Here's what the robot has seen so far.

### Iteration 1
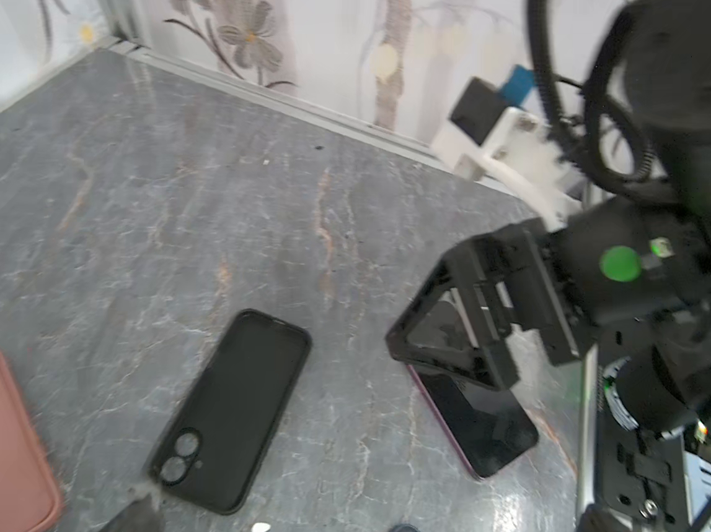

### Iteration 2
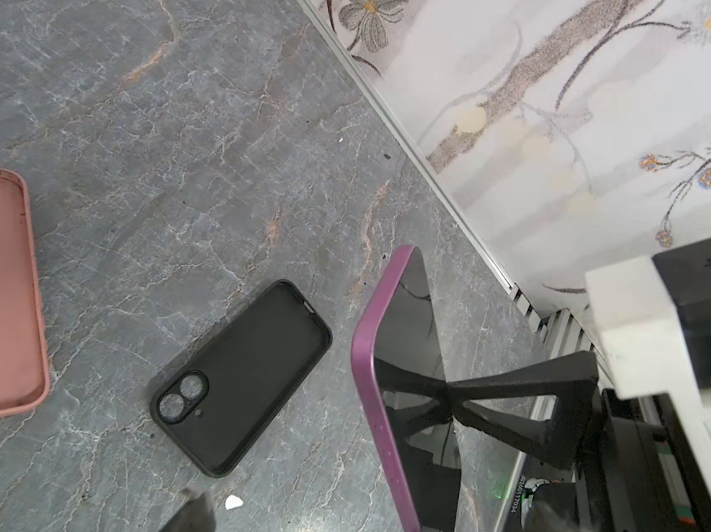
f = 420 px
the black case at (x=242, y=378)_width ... 77 millimetres
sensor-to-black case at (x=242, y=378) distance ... 326 millimetres
